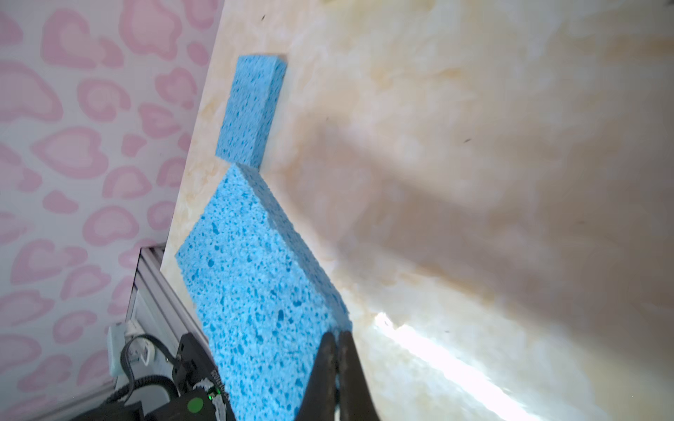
Could you check if the surface at (x=130, y=153) is closer to the camera than 80cm? True or false?
true
distance from camera to the surface at (x=487, y=127) (centimeters)? Answer in a sentence.
It's about 15.1cm away.
i need the depth for the surface at (x=582, y=49)
[centimeters] Tell me briefly.
Roughly 12.8cm.
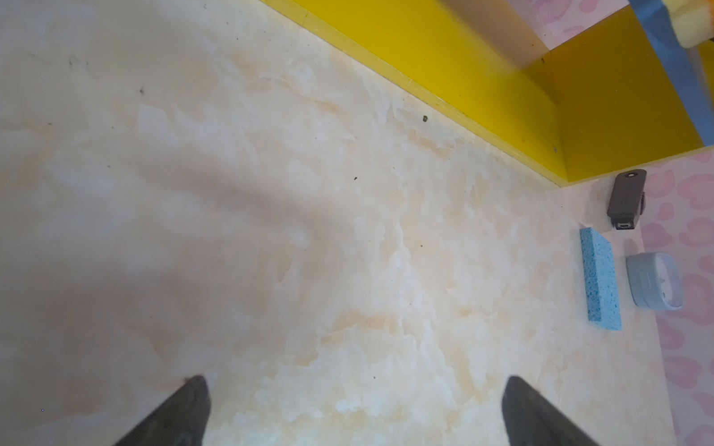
Could you check if the surface at (x=645, y=354) is closer to the camera than 80cm? True or false?
true
distance from camera to the surface at (x=308, y=293) (centimeters)? Answer in a sentence.
It's about 16.8cm away.
i need the depth for the surface at (x=112, y=404)
[centimeters] Tell me briefly.
Roughly 11.2cm.
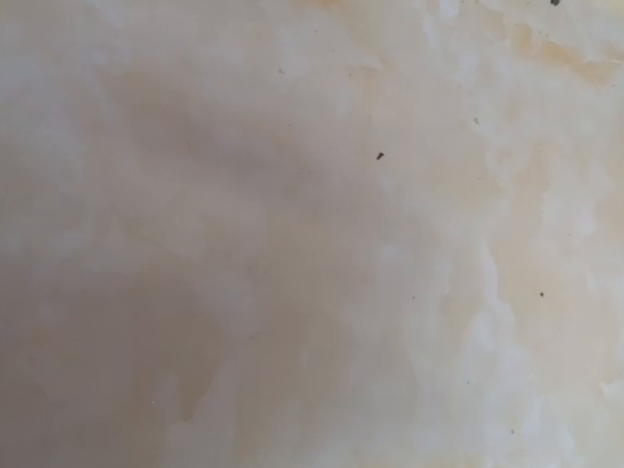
Could you check if the surface at (x=417, y=199) is closer to the camera than 7cm? True or false?
false
distance from camera to the surface at (x=362, y=240) (centimeters)? Answer in a sentence.
It's about 15.9cm away.
i need the depth for the surface at (x=503, y=78)
[centimeters] Tell me briefly.
Roughly 18.3cm.
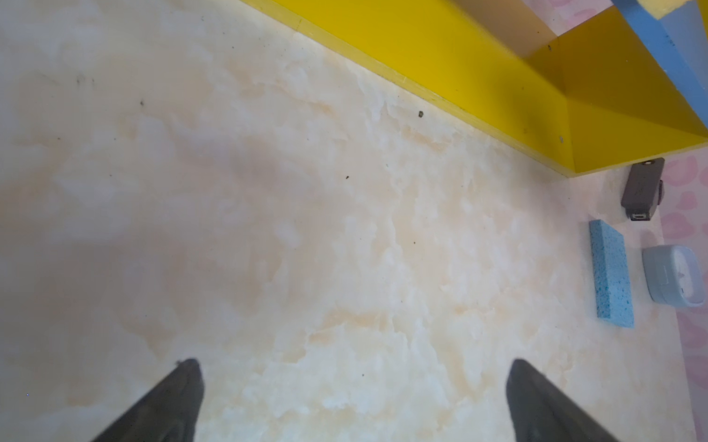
Could you check if the surface at (x=192, y=386) is closer to the camera than 5cm? True or false?
false
distance from camera to the surface at (x=597, y=149) (centimeters)? Answer in a sentence.
It's about 38.7cm away.
i need the depth for the surface at (x=458, y=174)
[centimeters] Tell me briefly.
Roughly 28.5cm.
